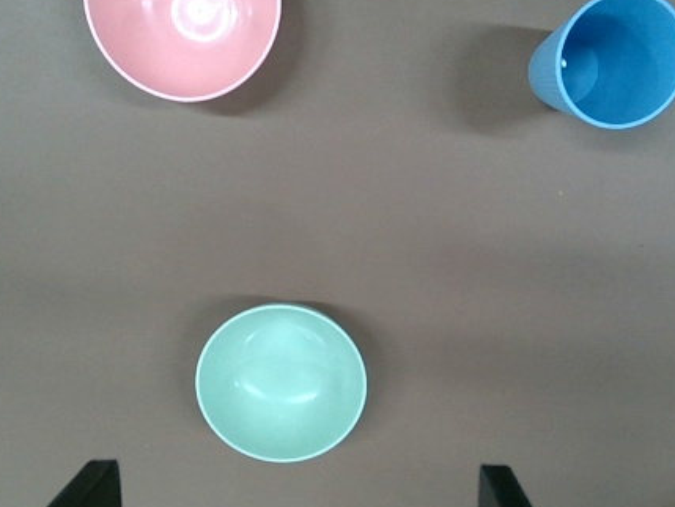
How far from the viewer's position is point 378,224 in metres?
0.503

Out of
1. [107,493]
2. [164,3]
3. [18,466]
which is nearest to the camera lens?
[107,493]

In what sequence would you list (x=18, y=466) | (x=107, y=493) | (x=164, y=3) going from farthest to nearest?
(x=18, y=466)
(x=164, y=3)
(x=107, y=493)

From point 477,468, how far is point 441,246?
0.212m

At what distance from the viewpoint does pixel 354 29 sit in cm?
46.8

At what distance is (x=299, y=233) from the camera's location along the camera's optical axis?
1.659 feet

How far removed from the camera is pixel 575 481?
0.554 meters

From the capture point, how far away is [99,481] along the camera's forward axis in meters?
0.138

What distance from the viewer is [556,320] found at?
51.9 centimetres

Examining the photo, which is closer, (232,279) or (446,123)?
(446,123)

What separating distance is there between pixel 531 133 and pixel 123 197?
334 millimetres

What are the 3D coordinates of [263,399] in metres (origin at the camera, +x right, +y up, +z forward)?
(-0.064, -0.126, 0.528)

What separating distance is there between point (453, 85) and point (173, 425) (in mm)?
380

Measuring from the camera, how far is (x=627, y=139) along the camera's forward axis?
48.3cm

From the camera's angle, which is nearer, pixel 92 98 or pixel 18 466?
pixel 92 98

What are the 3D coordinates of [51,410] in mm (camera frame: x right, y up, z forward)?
(-257, -141, 546)

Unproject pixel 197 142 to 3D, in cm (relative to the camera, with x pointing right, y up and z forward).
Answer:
(-11.2, 8.9, 49.0)

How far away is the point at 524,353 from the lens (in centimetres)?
52.6

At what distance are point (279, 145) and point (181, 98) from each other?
3.44 inches

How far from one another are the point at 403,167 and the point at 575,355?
223 millimetres

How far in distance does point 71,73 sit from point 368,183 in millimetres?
250

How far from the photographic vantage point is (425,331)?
52.4 cm

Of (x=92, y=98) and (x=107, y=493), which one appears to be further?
(x=92, y=98)
